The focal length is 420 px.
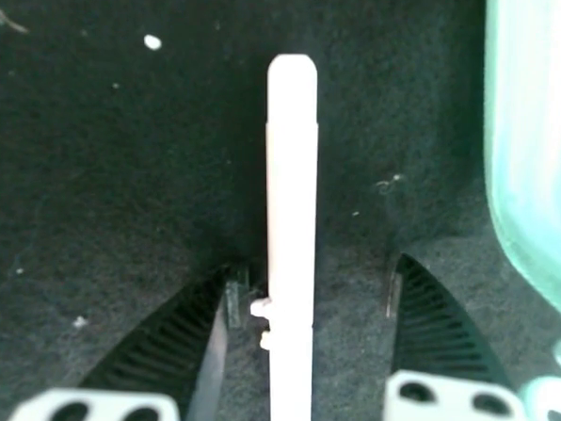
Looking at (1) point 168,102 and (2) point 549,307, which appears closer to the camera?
(1) point 168,102

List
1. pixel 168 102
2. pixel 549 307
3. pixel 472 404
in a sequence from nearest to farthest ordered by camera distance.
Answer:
pixel 472 404 < pixel 168 102 < pixel 549 307

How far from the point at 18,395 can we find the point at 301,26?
128 mm

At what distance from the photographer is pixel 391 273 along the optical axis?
0.136m

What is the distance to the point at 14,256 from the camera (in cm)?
11.0

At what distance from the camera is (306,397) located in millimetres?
139

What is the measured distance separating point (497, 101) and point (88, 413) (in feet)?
0.416

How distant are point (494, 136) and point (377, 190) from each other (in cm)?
3.9

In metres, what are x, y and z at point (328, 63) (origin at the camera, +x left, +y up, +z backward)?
(-0.013, 0.038, -0.110)

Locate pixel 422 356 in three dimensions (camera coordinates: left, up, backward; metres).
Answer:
(-0.030, -0.031, -0.090)

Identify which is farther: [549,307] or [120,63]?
[549,307]

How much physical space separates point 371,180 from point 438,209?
25 millimetres

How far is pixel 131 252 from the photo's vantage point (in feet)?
0.380

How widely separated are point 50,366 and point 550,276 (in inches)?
6.30

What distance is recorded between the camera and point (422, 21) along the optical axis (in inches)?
4.40

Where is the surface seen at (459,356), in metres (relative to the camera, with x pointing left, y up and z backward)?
(-0.038, -0.031, -0.090)

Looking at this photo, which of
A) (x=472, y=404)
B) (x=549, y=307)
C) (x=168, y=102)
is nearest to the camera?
(x=472, y=404)

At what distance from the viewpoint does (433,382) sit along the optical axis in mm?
82

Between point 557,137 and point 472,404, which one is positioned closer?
point 472,404

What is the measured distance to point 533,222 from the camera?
136mm

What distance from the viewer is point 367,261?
13.2cm

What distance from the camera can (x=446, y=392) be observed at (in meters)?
0.079
